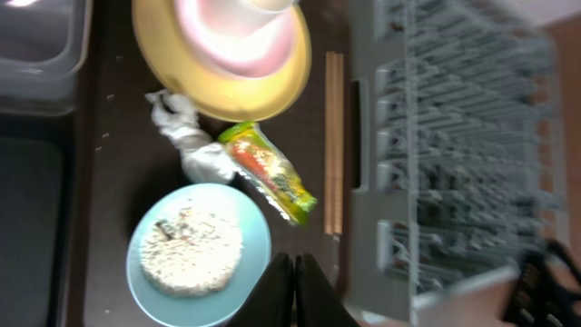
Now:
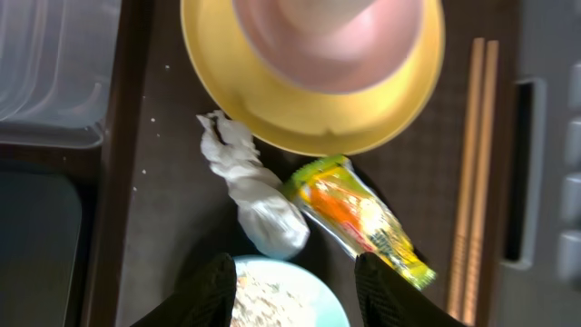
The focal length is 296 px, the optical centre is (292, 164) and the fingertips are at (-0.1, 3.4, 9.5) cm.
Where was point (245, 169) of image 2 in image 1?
[189, 129]
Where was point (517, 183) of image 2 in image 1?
[357, 140]
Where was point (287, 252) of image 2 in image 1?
[221, 182]
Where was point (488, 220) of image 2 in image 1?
[344, 165]
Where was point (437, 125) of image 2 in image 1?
[309, 106]
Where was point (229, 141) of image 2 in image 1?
[177, 109]
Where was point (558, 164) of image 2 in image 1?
[374, 125]
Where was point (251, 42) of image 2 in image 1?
[189, 38]
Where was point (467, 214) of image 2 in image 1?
[331, 163]
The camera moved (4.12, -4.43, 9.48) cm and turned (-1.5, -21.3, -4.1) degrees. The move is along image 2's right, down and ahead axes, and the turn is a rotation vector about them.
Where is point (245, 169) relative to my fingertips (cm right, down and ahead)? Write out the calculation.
Same point in image 1: (189, 129)
Lens distortion: small
Corrected for the turn = (189, 129) rotated by (1.5, 21.3, 4.1) degrees = (306, 120)
Disparity in x = 306 - 245 = 61 px
Pixels from centre = 306 - 292 = 14 px
Depth = (focal length × move right - pixels from centre × move ahead) / disparity = (296 × 4.12 - 14 × 9.48) / 61 = (1219.52 - 132.72) / 61 = 1086.8 / 61 = 17.8 cm
Right of the camera = (x - centre x) × depth / focal length = (245 - 292) × 17.8 / 296 = -2.8 cm
Down from the camera = (y - centre y) × depth / focal length = (169 - 164) × 17.8 / 296 = 0.3 cm
From the fingertips = (right, down, depth) - fingertips = (-2.8, 0.3, 17.8) - (-0.1, 3.4, 9.5) = (-2.7, -3.1, 8.3) cm
Would the fingertips close on that exact spot? no
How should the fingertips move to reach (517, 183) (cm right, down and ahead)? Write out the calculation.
Same point in image 1: (357, 140)
Lens distortion: small
Corrected for the turn = (357, 140) rotated by (1.5, 21.3, 4.1) degrees = (492, 137)
Disparity in y = 137 - 183 = -46 px
Pixels from centre = 137 - 164 = -27 px
Depth = (focal length × move down - pixels from centre × move ahead) / disparity = (296 × (-4.43) - (-27) × 9.48) / (-46) = (-1311.28 - (-255.96)) / (-46) = -1055.32 / (-46) = 22.9 cm
Right of the camera ≈ 17.7 cm
Down from the camera ≈ 1.5 cm
From the fingertips = (right, down, depth) - fingertips = (17.7, 1.5, 22.9) - (-0.1, 3.4, 9.5) = (17.8, -1.9, 13.4) cm
Would the fingertips close on that exact spot? no
